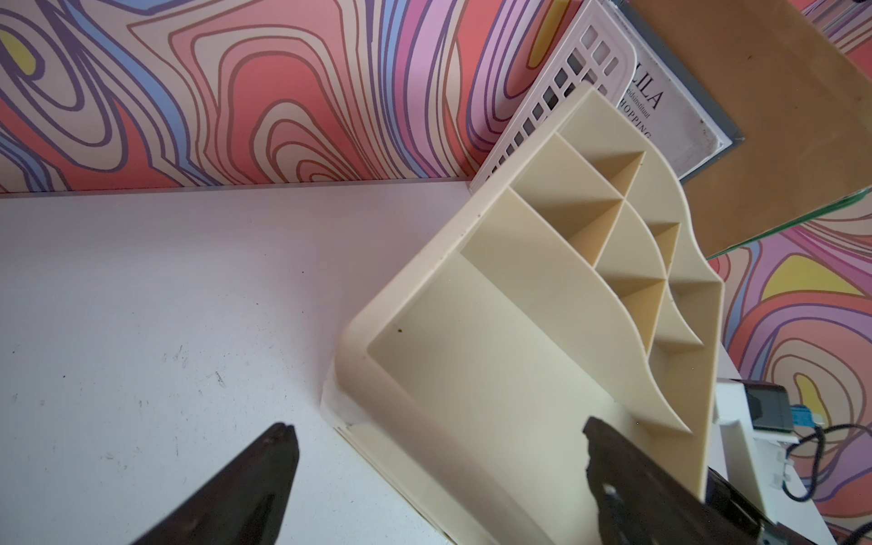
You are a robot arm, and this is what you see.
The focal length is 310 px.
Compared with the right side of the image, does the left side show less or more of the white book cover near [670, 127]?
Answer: less
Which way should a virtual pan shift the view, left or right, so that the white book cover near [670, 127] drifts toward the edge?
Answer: left
